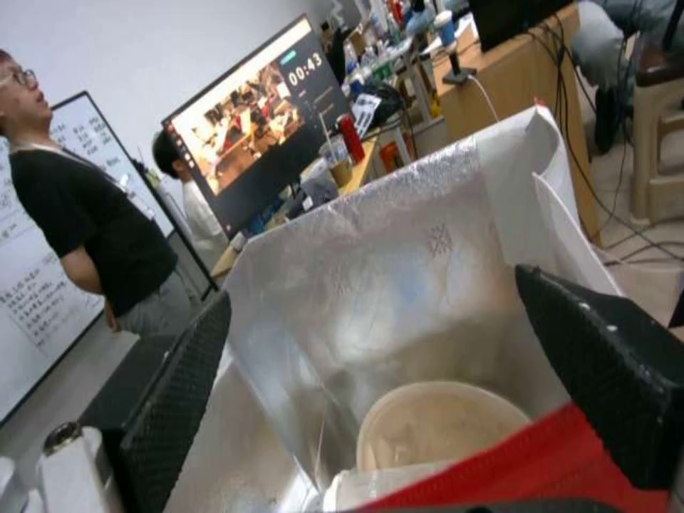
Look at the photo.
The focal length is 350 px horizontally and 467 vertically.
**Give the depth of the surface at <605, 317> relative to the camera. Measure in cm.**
8.6 cm

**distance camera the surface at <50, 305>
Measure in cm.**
198.5 cm

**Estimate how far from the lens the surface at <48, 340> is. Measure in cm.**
195.8 cm

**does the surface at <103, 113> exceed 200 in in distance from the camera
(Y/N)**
N

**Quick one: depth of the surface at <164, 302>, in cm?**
137.2 cm

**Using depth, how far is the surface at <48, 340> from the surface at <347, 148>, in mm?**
1905 mm

